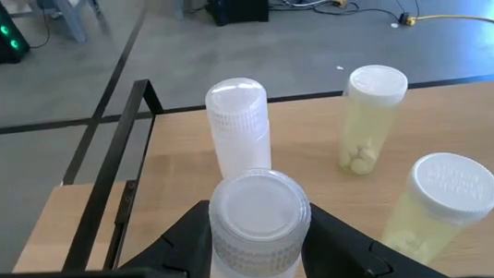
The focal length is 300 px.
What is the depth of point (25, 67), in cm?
255.2
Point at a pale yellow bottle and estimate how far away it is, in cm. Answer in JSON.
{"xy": [449, 199], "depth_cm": 10.2}
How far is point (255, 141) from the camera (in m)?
0.165
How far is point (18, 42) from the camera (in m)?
2.670
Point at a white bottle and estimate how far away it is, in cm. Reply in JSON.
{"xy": [235, 97], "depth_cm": 15.5}
